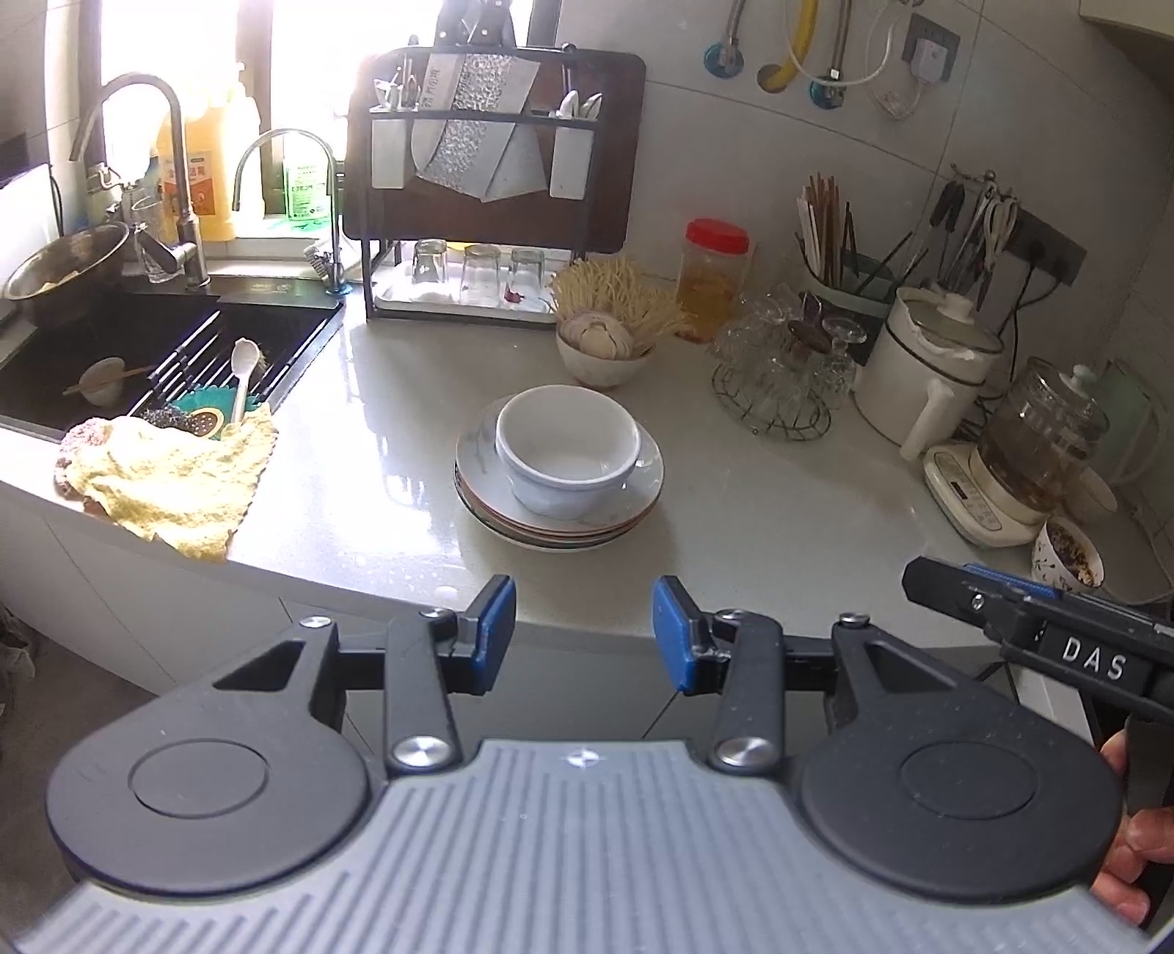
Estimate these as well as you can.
<question>Grasp planning: width of the red-lidded jar?</question>
<answer>3.5 inches</answer>
<question>What distance separates the white bowl located at (569,445) from the camera?</question>
<answer>20.3 inches</answer>
<question>Which is nearest the camera out of the red-lidded jar and the white pot located at (927,369)?</question>
<answer>The white pot</answer>
